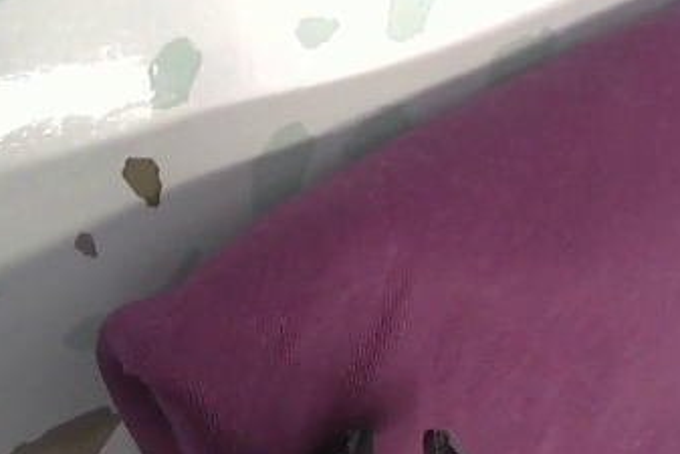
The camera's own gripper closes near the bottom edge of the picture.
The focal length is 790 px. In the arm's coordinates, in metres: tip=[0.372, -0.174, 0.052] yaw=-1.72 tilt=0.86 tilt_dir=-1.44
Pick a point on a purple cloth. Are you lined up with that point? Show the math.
Purple cloth: at (565, 275)
Going straight down, the gripper lands at: (385, 427)
Offset right in the image ~ 0.056 m
Offset up in the image ~ 0.008 m
Image right, in the arm's axes = (cos(yaw), sin(yaw)) = (cos(-1.72), sin(-1.72)) = (-0.149, -0.989)
Image up, in the arm's axes = (-sin(yaw), cos(yaw)) = (0.989, -0.149)
Move = offset right * image right + offset up * image up = 0.056 * (-0.149, -0.989) + 0.008 * (0.989, -0.149) = (0.000, -0.057) m
Goal = tip + move = (0.372, -0.174) + (0.000, -0.057) = (0.372, -0.231) m
Length of the move = sqrt(0.000**2 + (-0.057)**2) = 0.057 m
Lined up (within 0.02 m)? 0.057 >= 0.02, so no
